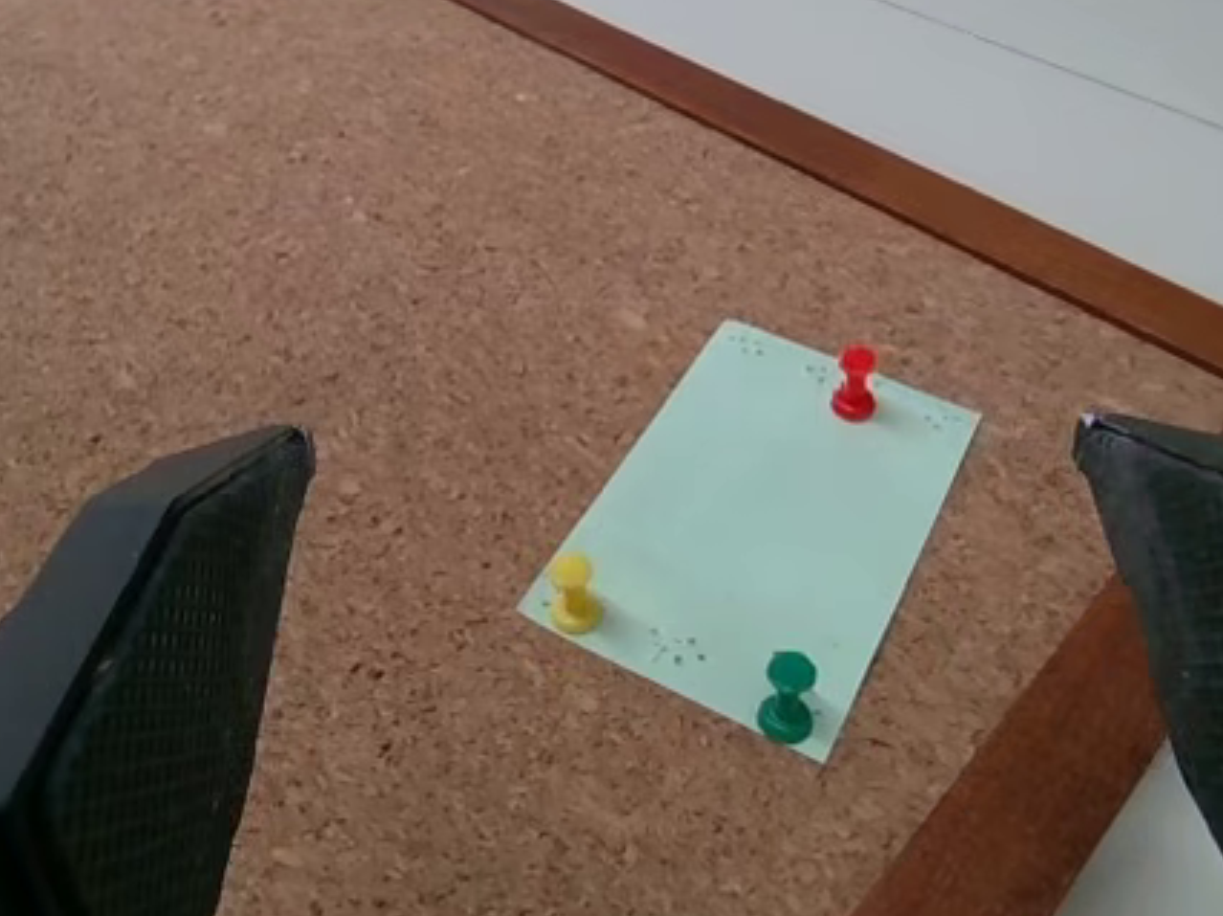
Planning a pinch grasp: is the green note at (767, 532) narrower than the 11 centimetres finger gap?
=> Yes.
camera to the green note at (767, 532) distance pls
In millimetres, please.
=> 182
